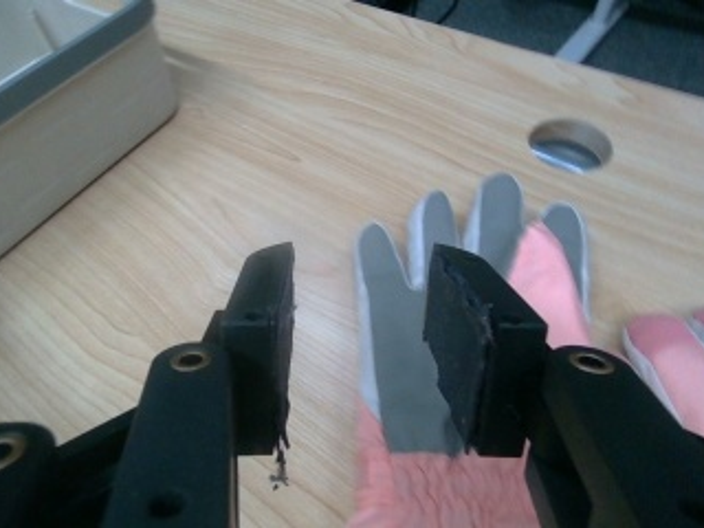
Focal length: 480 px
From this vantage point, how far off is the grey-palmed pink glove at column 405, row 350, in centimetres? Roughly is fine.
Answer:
Approximately 20 cm.
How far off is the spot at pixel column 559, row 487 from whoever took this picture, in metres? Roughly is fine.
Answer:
It's about 0.07 m away.
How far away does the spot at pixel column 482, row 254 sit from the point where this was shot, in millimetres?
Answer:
Approximately 236 mm.
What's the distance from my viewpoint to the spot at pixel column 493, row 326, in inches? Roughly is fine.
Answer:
The depth is 3 in.
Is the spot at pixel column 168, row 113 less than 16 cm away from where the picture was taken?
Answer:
No.
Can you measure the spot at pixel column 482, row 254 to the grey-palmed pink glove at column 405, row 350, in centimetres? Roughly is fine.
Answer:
~7 cm
